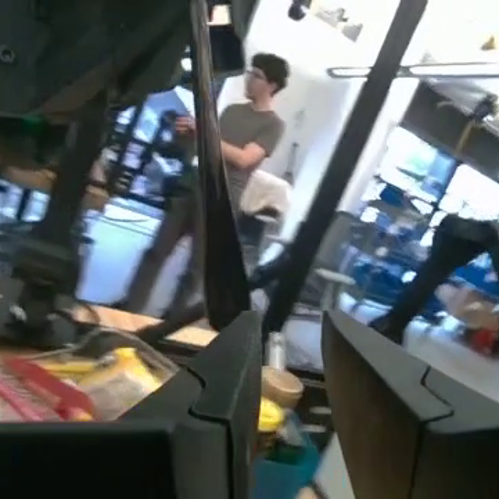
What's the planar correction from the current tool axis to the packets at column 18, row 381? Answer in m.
0.207m left, then 0.169m down
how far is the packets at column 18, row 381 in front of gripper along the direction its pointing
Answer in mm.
about 212mm
